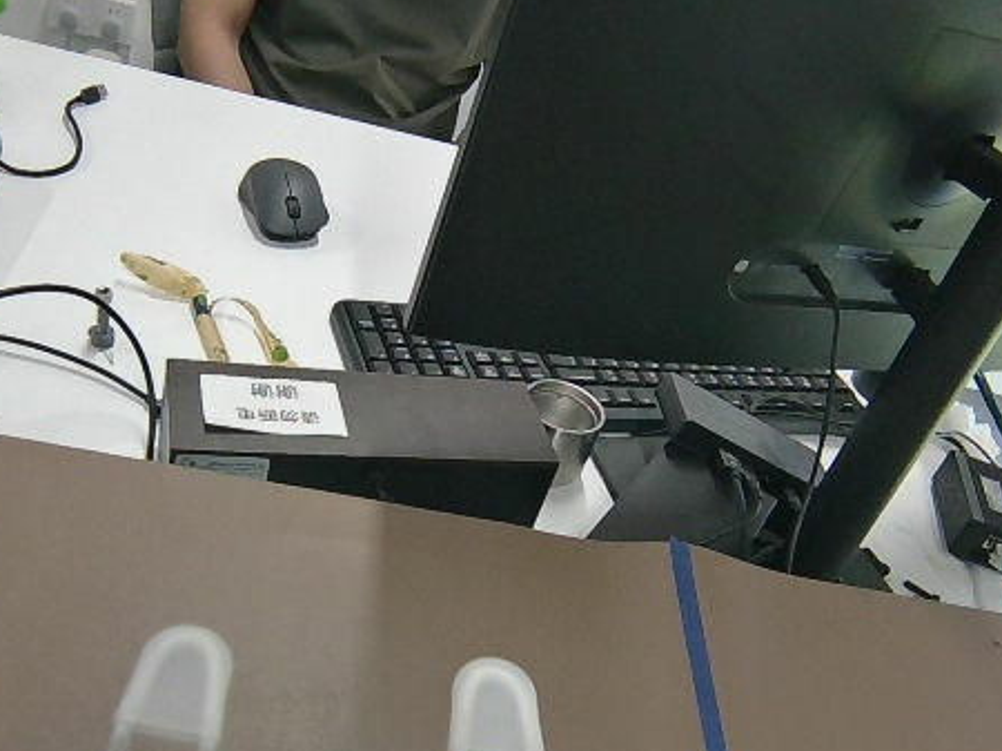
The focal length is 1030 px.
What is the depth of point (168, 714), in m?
0.204
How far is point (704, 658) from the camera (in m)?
0.473
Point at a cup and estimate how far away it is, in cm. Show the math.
Location: (571, 413)
Endpoints: (560, 379), (583, 465)
Apparent size = √((583 - 560)² + (465 - 379)²) = 89 px
Real size ≈ 6.3 cm
Distance from the camera = focal length × real size / apparent size = 1030 × 6.3 / 89 = 72.9 cm
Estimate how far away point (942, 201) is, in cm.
57.3
